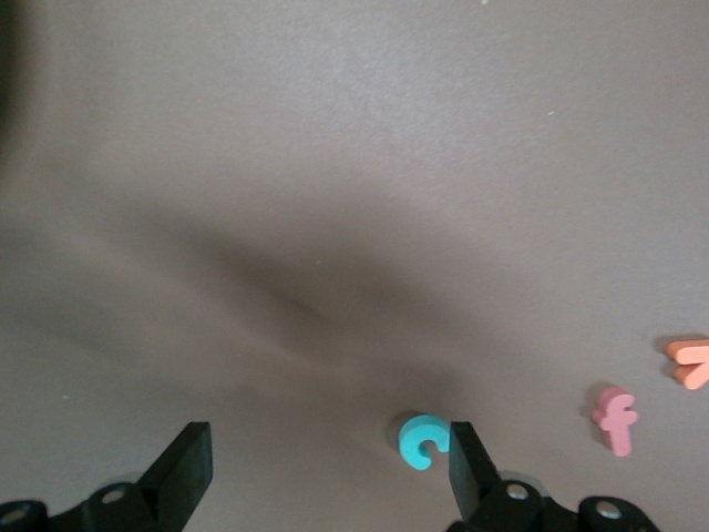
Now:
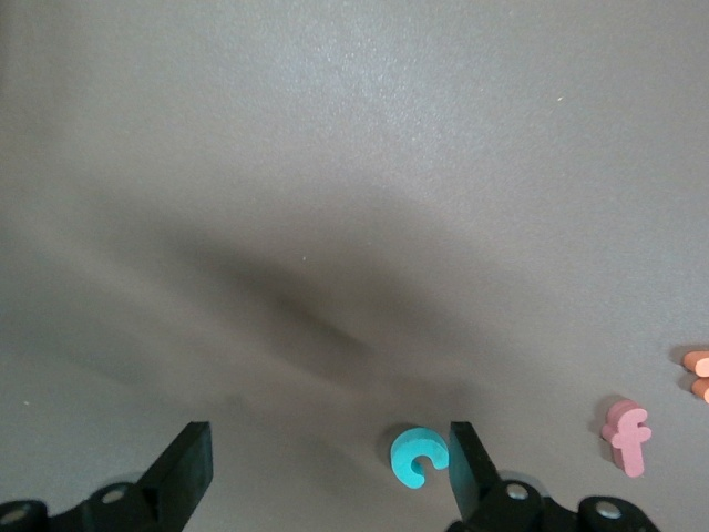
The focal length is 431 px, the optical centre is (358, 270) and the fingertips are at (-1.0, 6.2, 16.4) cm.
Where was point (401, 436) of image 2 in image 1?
[408, 423]
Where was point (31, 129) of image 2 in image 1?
[68, 148]
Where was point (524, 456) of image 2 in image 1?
[521, 439]
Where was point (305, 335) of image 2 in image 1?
[314, 330]
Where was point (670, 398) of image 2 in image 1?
[654, 384]
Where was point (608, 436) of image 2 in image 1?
[598, 419]
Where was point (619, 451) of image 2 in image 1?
[608, 433]
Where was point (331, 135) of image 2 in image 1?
[342, 150]
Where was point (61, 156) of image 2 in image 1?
[95, 173]
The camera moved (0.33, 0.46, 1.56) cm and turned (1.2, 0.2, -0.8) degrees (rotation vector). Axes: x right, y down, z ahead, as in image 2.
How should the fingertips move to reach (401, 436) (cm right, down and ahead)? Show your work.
Same point in image 1: (408, 423)
Lens distortion: small
With the camera's turn undone = (408, 423) rotated by (-1.2, -0.2, 0.8) degrees = (405, 434)
Disparity in x = 405 - 401 = 4 px, too small to triangulate
Depth by eye ~ 18.4 cm
Right of the camera = (x - centre x) * depth / focal length = (401 - 358) * 18.4 / 431 = 1.8 cm
Down from the camera = (y - centre y) * depth / focal length = (436 - 270) * 18.4 / 431 = 7.1 cm
Offset = (right, down, depth) - fingertips = (1.8, 7.1, 18.4) - (-1.0, 6.2, 16.4) = (2.8, 0.9, 2.0) cm
Between the fingers? no
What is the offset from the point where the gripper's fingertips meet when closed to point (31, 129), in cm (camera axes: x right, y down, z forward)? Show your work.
Same point in image 1: (68, 148)
Lens distortion: small
With the camera's turn undone = (68, 148) rotated by (-1.2, -0.2, 0.8) degrees = (69, 153)
Disparity in x = 69 - 31 = 38 px
Pixels from centre = 69 - 358 = -289 px
Depth = (focal length * move right - pixels from centre * move ahead) / disparity = (431 * 0.33 - (-289) * 1.56) / 38 = (142.23 - (-450.84)) / 38 = 593.07 / 38 = 15.6 cm
Right of the camera ~ -12.0 cm
Down from the camera ~ -5.2 cm
Offset = (right, down, depth) - fingertips = (-12.0, -5.2, 15.6) - (-1.0, 6.2, 16.4) = (-11.0, -11.4, -0.8) cm
Between the fingers? no
